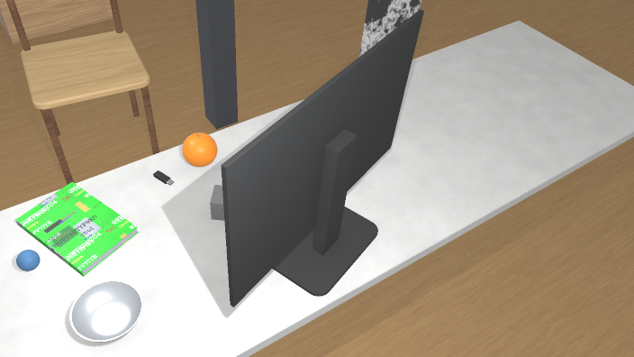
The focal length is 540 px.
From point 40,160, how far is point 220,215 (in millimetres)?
1669

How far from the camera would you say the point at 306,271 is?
102.2cm

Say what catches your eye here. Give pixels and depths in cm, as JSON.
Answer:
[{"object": "bowl", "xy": [106, 311], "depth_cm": 93.1}, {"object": "monitor", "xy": [314, 174], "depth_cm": 89.3}, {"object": "ball", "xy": [28, 260], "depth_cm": 95.6}, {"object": "book", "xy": [77, 227], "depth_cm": 104.1}]

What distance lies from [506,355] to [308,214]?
1290 millimetres

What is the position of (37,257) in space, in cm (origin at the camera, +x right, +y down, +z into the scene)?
(-51.7, 14.6, 97.1)

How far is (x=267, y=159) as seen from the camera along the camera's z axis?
2.384ft

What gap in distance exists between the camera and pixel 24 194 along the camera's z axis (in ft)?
7.335

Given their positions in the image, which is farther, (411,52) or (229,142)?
(229,142)

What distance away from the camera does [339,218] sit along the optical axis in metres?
1.031

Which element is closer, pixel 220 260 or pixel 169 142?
pixel 220 260

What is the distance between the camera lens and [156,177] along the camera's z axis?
3.843 ft

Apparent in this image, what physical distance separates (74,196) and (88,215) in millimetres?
68

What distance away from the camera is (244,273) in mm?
842

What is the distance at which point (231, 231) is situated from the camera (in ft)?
2.423

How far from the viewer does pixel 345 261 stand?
1.046 meters

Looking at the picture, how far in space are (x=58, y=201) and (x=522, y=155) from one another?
1059 mm

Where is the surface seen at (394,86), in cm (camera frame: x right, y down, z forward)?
(14.4, -17.1, 101.9)

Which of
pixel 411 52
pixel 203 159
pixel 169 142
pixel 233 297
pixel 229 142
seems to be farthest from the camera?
pixel 169 142
